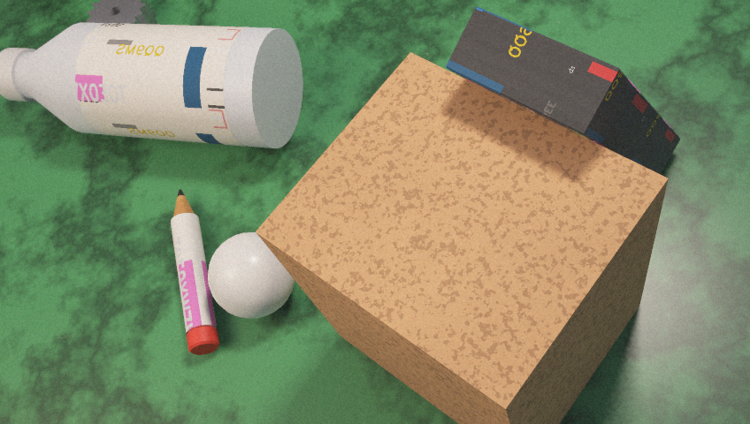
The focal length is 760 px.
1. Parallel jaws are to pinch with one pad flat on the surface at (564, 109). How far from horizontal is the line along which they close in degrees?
63
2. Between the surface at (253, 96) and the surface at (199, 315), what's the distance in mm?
106
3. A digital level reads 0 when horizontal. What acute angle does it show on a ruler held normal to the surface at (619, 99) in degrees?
0
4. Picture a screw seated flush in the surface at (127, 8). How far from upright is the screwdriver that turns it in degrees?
0
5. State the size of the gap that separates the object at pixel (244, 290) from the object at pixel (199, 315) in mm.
8
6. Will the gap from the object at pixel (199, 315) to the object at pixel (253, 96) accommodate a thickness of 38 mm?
No.
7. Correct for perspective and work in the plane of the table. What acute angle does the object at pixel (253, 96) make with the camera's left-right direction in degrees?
13
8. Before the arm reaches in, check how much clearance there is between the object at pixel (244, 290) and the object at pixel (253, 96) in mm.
49
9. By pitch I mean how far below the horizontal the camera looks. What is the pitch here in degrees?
59
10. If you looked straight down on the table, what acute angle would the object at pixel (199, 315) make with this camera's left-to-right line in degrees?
75
